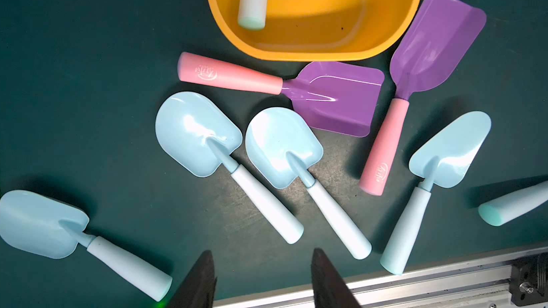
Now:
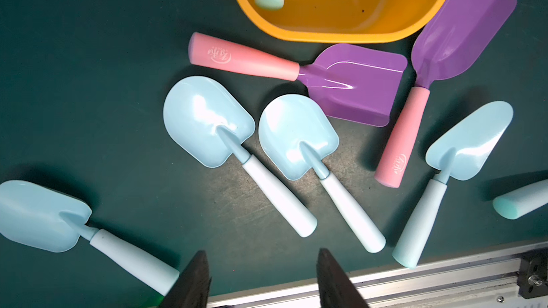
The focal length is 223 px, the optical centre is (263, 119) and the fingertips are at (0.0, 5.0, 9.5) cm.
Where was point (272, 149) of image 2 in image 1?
[259, 159]
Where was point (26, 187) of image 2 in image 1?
[28, 196]
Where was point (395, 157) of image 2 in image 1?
[377, 166]
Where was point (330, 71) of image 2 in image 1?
[312, 85]
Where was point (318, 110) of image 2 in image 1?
[301, 122]
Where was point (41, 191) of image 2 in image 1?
[42, 200]
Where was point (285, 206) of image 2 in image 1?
[273, 214]
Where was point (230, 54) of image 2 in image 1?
[216, 72]
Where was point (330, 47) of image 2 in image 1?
[310, 64]
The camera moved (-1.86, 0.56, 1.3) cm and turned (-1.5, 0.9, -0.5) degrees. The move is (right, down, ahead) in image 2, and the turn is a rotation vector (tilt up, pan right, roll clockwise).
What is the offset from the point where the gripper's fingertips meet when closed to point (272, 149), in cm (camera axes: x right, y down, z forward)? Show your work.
In image 1: (259, 159)
Lens distortion: small
Without the rotation = (259, 159) rotated by (1.5, -0.9, 0.5) degrees = (255, 153)
Disparity in x = 255 − 272 = -17 px
Pixels from centre = 255 − 263 = -8 px
Depth = (focal length × move right − pixels from centre × move ahead) ÷ disparity = (223 × (-1.86) − (-8) × 1.3) ÷ (-17) = (-414.78 − (-10.4)) ÷ (-17) = -404.38 ÷ (-17) = 23.8 cm
Right of the camera ≈ 1.0 cm
Down from the camera ≈ 3.0 cm
From the fingertips = (right, down, depth) − fingertips = (1.0, 3.0, 23.8) − (0.0, 5.0, 9.5) = (1.0, -2.0, 14.3) cm
Between the fingers? no
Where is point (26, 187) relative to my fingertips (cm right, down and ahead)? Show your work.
In image 1: (28, 196)
Lens distortion: small
Without the rotation = (28, 196) rotated by (1.5, -0.9, 0.5) degrees = (22, 189)
Disparity in x = 22 − 26 = -4 px, too small to triangulate
Estimated depth ≈ 22.1 cm
Right of the camera ≈ -23.6 cm
Down from the camera ≈ 6.3 cm
From the fingertips = (right, down, depth) − fingertips = (-23.6, 6.3, 22.1) − (0.0, 5.0, 9.5) = (-23.6, 1.3, 12.6) cm
Between the fingers? no
